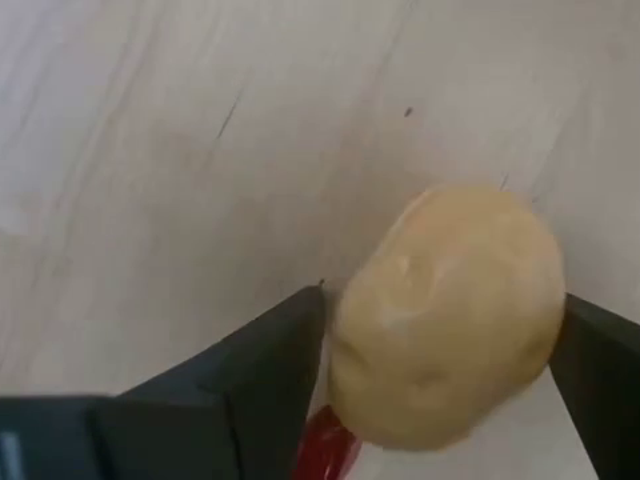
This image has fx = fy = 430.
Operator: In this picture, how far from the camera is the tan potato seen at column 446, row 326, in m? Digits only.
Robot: 0.084
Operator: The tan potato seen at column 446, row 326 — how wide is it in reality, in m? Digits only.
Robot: 0.043
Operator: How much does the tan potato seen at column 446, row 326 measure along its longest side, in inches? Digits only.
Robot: 2.4
